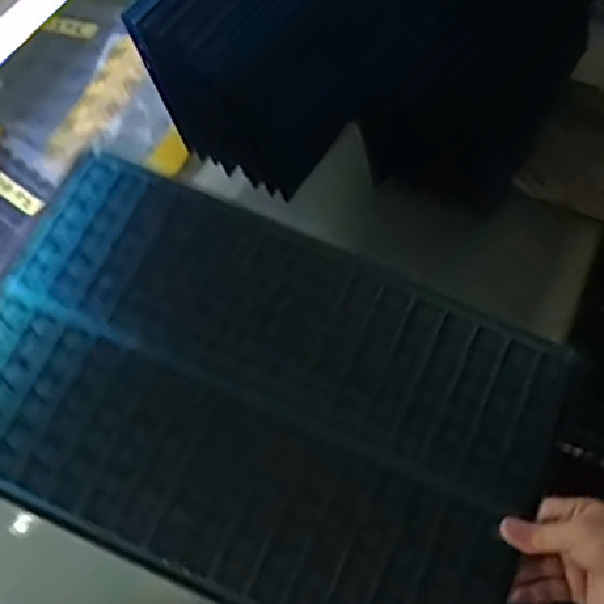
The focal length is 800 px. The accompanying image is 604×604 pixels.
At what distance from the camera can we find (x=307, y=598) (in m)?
0.547

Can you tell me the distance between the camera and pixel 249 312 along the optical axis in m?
0.624

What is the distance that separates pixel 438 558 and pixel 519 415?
131 millimetres

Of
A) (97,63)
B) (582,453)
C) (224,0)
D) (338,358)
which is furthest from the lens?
(582,453)

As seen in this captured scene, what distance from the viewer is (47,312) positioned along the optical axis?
0.612 m

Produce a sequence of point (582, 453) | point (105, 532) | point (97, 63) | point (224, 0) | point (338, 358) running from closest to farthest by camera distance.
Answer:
point (105, 532) < point (338, 358) < point (224, 0) < point (97, 63) < point (582, 453)

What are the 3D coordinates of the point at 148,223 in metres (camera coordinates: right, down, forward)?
(-0.124, -0.063, 0.649)

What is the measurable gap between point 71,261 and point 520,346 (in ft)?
1.183

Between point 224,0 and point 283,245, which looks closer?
point 283,245

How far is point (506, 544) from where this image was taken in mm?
573

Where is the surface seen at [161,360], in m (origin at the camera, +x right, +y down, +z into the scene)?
(-0.106, 0.045, 0.601)

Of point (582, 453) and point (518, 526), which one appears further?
point (582, 453)

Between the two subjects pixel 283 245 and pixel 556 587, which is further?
pixel 283 245

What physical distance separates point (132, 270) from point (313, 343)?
6.06 inches

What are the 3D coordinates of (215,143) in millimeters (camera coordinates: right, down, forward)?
(-90, -164, 839)

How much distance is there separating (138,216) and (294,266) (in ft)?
0.439

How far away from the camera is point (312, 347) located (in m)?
0.618

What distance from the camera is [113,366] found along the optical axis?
0.596m

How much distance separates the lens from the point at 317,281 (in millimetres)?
631

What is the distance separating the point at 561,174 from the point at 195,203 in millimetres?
419

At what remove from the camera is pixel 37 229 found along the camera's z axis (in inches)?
25.21

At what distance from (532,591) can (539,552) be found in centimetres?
3.0

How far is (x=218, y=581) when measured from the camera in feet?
1.799
